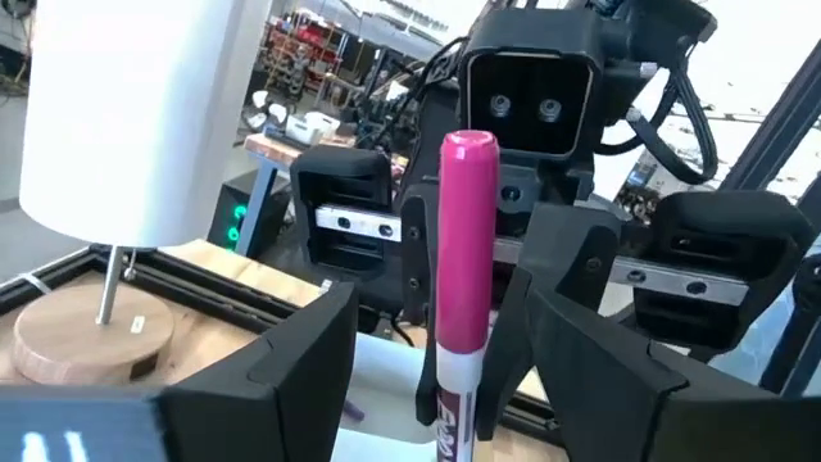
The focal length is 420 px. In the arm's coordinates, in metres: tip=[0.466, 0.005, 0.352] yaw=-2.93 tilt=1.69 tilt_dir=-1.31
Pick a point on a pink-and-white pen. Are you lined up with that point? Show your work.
Pink-and-white pen: at (468, 167)
Spot straight below the gripper: (424, 365)
Error right in the image ~ -0.014 m, ignoring height (the point only appears right of the landing spot because of the viewpoint)
Error up in the image ~ -0.024 m, ignoring height (the point only appears above the landing spot because of the viewpoint)
Image right, in the arm's axes = (cos(yaw), sin(yaw)) = (cos(-2.93), sin(-2.93)) = (-0.978, -0.210)
Image up, in the arm's axes = (-sin(yaw), cos(yaw)) = (0.210, -0.978)
Move = error right * image right + error up * image up = -0.014 * (-0.978, -0.210) + (-0.024) * (0.210, -0.978) = (0.009, 0.026) m
Target = tip + move = (0.466, 0.005) + (0.009, 0.026) = (0.475, 0.031) m
Distance to move = sqrt(0.009**2 + 0.026**2) = 0.028 m
Lined up (within 0.02 m)? 0.028 >= 0.02, so no
